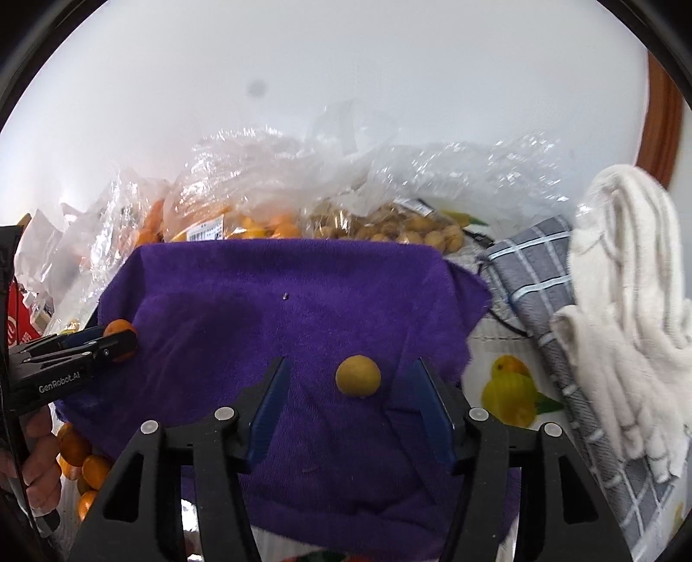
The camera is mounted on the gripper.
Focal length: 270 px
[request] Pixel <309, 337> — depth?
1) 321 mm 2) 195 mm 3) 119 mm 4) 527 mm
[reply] 2
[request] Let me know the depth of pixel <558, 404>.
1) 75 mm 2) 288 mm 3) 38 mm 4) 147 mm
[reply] 4
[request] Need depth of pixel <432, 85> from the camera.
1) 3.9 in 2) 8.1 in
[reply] 2
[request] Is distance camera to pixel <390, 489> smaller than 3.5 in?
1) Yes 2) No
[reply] 2
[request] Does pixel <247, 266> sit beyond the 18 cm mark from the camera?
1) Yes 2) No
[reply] 1
